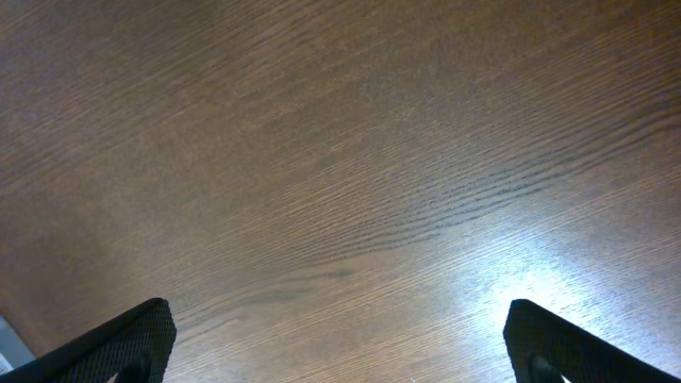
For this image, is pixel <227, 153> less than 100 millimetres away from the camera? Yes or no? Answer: No
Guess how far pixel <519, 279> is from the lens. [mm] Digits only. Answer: 272
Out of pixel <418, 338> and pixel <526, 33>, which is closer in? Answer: pixel <526, 33>
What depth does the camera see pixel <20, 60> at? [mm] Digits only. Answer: 255
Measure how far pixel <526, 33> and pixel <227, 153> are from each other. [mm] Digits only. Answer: 229
